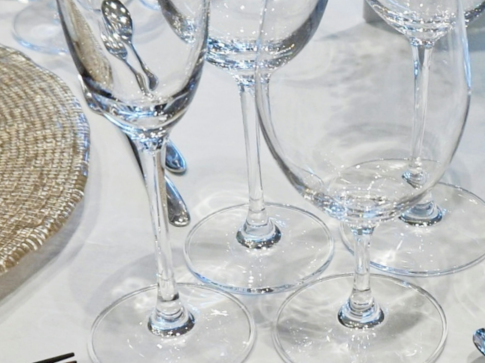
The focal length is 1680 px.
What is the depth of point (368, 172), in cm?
65.9
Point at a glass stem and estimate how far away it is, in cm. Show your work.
Location: (166, 283)
Opposite edges: (148, 134), (172, 334)
Size in pixels = √((172 - 148)² + (334 - 134)²) = 201 px
True size ≈ 8.2 cm
Distance = focal length × true size / size in pixels = 1680 × 8.2 / 201 = 68.5 cm
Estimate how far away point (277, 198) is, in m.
0.778
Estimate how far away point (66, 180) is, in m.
0.739
